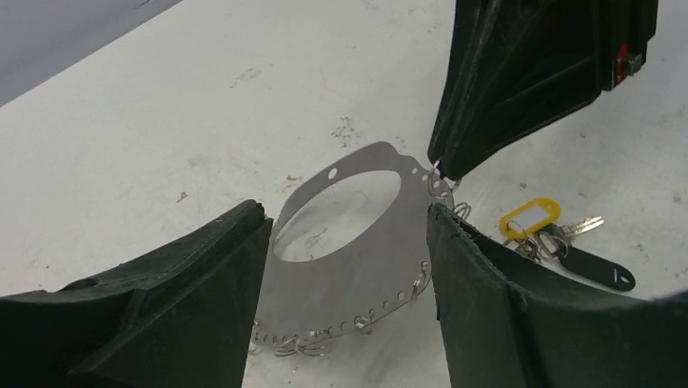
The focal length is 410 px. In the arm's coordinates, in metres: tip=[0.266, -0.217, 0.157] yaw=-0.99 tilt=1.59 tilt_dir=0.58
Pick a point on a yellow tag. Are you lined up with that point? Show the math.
Yellow tag: pixel (536, 215)
Going straight down, the gripper lands at: (363, 297)
Offset right in the picture: about 0.123 m
Offset up in the picture: about 0.085 m
Picture right, in the arm's axes = (cos(yaw), sin(yaw)) = (cos(-0.99), sin(-0.99)) = (0.549, -0.836)
Picture up, in the arm's axes = (-sin(yaw), cos(yaw)) = (0.836, 0.549)
Move = offset right * picture right + offset up * picture up = 0.123 * (0.549, -0.836) + 0.085 * (0.836, 0.549) = (0.139, -0.056) m
Goal = tip + move = (0.266, -0.217) + (0.139, -0.056) = (0.405, -0.273) m
Length of the move = sqrt(0.139^2 + (-0.056)^2) = 0.150 m
Lined up (within 0.02 m)? 0.150 >= 0.02, so no
